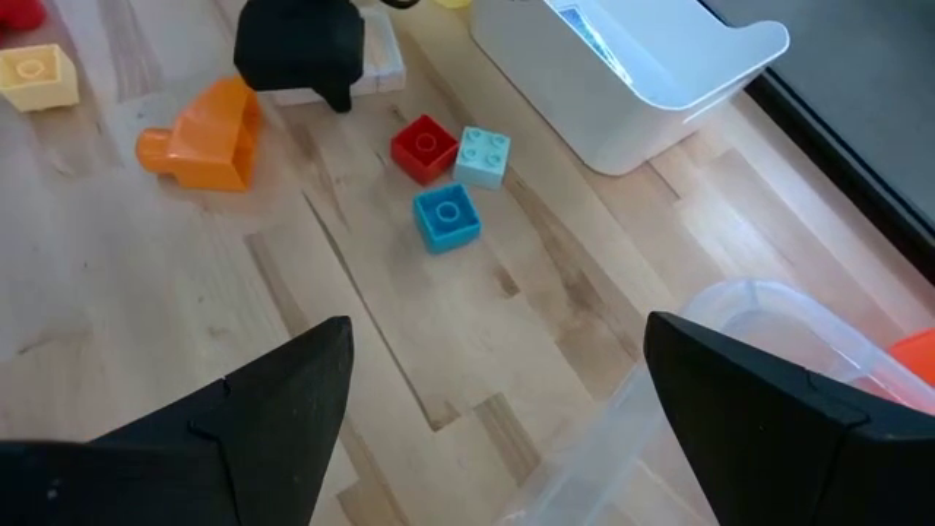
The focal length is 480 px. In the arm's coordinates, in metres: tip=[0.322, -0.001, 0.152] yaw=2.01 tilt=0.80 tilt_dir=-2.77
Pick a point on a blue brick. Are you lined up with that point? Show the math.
Blue brick: at (443, 206)
Going straight down, the gripper lands at: (461, 424)
Gap right in the image ≈ -0.014 m
Gap up in the image ≈ 0.121 m
Image right, in the arm's axes = (cos(yaw), sin(yaw)) = (cos(2.01), sin(2.01)) = (-0.425, 0.905)
Image up, in the arm's axes = (-sin(yaw), cos(yaw)) = (-0.905, -0.425)
Move = gap right * image right + gap up * image up = -0.014 * (-0.425, 0.905) + 0.121 * (-0.905, -0.425) = (-0.104, -0.064) m
Target = tip + move = (0.322, -0.001) + (-0.104, -0.064) = (0.218, -0.065) m
Length of the move = sqrt((-0.104)^2 + (-0.064)^2) = 0.122 m
Lined up (within 0.02 m)? 0.122 >= 0.02, so no
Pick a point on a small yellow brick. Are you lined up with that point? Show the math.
Small yellow brick: at (37, 67)
Going straight down, the gripper lands at: (461, 424)
Gap right in the image ≈ -0.267 m
Gap up in the image ≈ 0.199 m
Image right, in the arm's axes = (cos(yaw), sin(yaw)) = (cos(2.01), sin(2.01)) = (-0.425, 0.905)
Image up, in the arm's axes = (-sin(yaw), cos(yaw)) = (-0.905, -0.425)
Move = gap right * image right + gap up * image up = -0.267 * (-0.425, 0.905) + 0.199 * (-0.905, -0.425) = (-0.067, -0.326) m
Target = tip + move = (0.322, -0.001) + (-0.067, -0.326) = (0.255, -0.327) m
Length of the move = sqrt((-0.067)^2 + (-0.326)^2) = 0.333 m
Lined up (within 0.02 m)? 0.333 >= 0.02, so no
